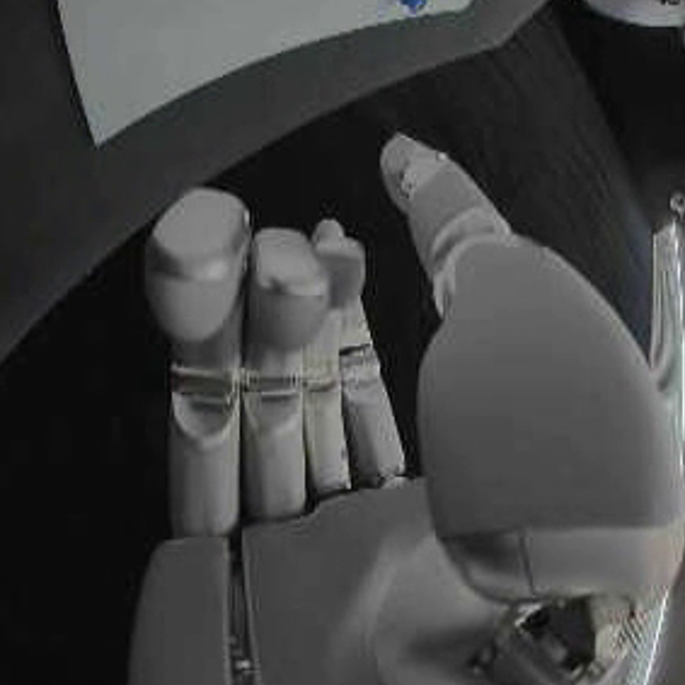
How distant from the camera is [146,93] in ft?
0.442

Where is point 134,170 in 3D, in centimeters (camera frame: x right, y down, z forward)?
(-14.9, -8.9, 19.2)

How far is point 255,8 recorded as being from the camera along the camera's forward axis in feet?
0.444

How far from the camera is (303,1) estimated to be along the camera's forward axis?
0.151 metres

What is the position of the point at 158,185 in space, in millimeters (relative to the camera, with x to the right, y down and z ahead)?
(-149, -93, 227)

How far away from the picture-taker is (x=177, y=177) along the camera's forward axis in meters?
0.239

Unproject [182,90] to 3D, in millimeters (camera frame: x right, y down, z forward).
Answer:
(-97, -110, 154)

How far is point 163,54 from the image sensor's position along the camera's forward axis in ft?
0.401

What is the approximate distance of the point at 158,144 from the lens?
0.192m

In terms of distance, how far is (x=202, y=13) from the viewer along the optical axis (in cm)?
11.7

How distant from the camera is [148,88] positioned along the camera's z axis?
134mm

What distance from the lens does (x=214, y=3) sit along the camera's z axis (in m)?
0.117

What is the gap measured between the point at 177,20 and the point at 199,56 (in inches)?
1.18
